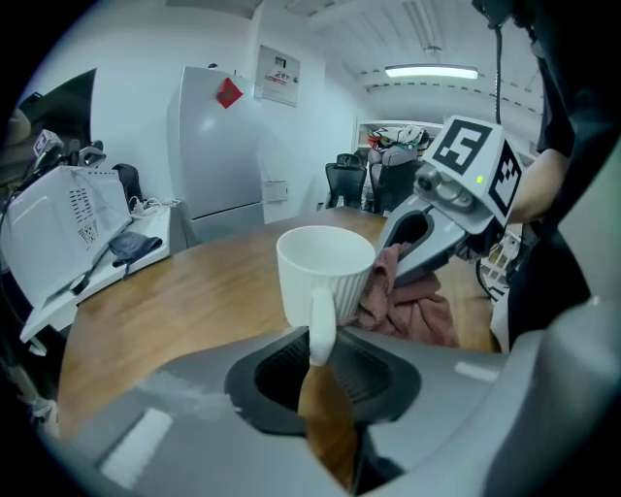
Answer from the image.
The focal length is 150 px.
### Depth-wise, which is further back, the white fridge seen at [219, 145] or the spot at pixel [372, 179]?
The spot at pixel [372, 179]

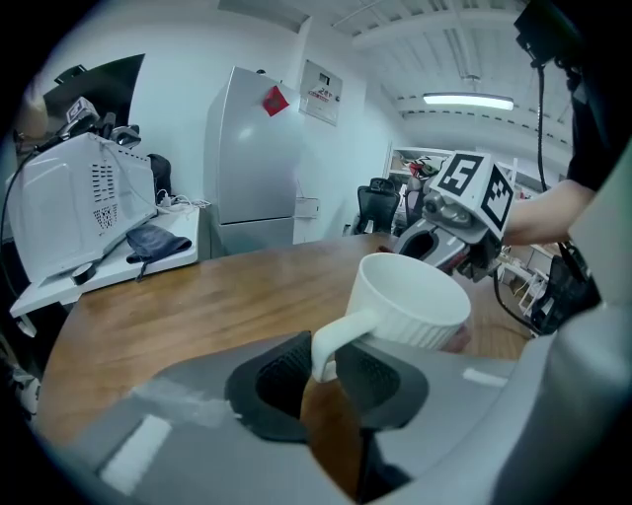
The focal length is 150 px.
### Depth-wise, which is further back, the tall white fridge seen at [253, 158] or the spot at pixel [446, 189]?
The tall white fridge seen at [253, 158]

